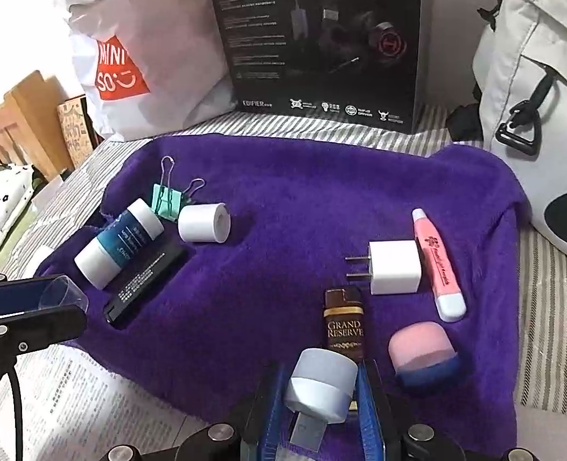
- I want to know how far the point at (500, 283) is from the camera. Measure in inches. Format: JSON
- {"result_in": 6.3}
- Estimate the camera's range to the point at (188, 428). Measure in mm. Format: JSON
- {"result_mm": 165}
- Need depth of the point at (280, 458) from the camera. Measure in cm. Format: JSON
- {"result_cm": 14.6}
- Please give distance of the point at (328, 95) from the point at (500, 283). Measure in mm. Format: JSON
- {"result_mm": 254}
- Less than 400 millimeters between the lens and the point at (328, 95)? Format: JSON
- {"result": true}
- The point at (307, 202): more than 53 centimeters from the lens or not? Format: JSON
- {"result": false}
